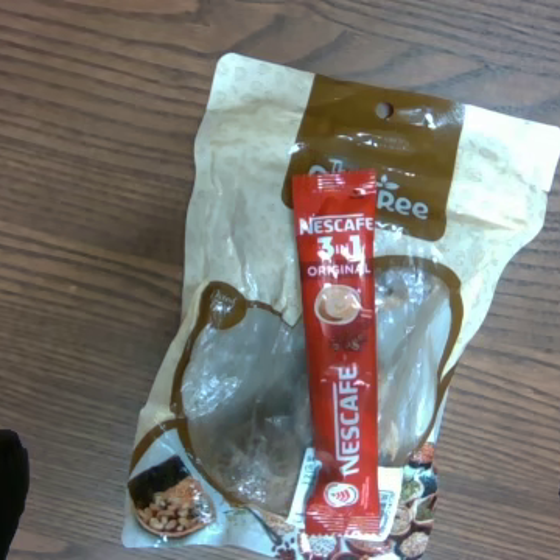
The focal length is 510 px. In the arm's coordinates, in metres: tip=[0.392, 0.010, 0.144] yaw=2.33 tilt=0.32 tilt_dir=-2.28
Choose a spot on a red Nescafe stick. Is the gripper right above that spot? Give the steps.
Red Nescafe stick: at (335, 196)
Spot straight below the gripper: (294, 323)
Offset right in the picture ≈ 0.015 m
Offset up in the picture ≈ 0.053 m
Picture right, in the arm's axes = (cos(yaw), sin(yaw)) = (cos(2.33), sin(2.33)) = (-0.688, 0.725)
Picture up, in the arm's axes = (-sin(yaw), cos(yaw)) = (-0.725, -0.688)
Move = offset right * picture right + offset up * picture up = 0.015 * (-0.688, 0.725) + 0.053 * (-0.725, -0.688) = (-0.049, -0.026) m
Goal = tip + move = (0.392, 0.010) + (-0.049, -0.026) = (0.343, -0.016) m
Length of the move = sqrt((-0.049)^2 + (-0.026)^2) = 0.055 m
Lined up (within 0.02 m)? 0.055 >= 0.02, so no
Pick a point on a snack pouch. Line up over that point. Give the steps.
Snack pouch: at (462, 161)
Spot straight below the gripper: (294, 323)
Offset right in the picture ≈ 0.070 m
Offset up in the picture ≈ 0.070 m
Picture right, in the arm's axes = (cos(yaw), sin(yaw)) = (cos(2.33), sin(2.33)) = (-0.688, 0.725)
Picture up, in the arm's axes = (-sin(yaw), cos(yaw)) = (-0.725, -0.688)
Move = offset right * picture right + offset up * picture up = 0.070 * (-0.688, 0.725) + 0.070 * (-0.725, -0.688) = (-0.099, 0.003) m
Goal = tip + move = (0.392, 0.010) + (-0.099, 0.003) = (0.293, 0.013) m
Length of the move = sqrt((-0.099)^2 + 0.003^2) = 0.099 m
Lined up to begin with (within 0.02 m)? 0.099 >= 0.02, so no
